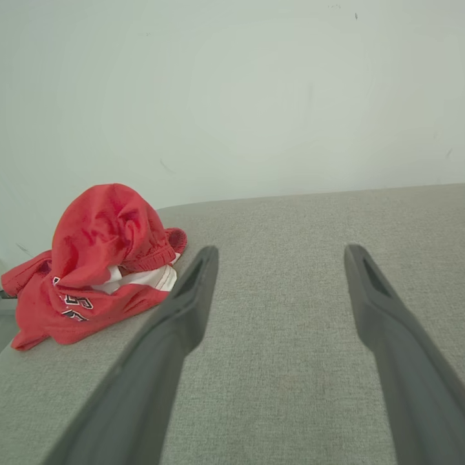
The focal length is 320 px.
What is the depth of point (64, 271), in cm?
28.4
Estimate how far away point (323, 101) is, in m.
0.592
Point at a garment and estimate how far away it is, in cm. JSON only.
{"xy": [103, 265], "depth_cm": 27.0}
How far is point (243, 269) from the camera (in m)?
0.350
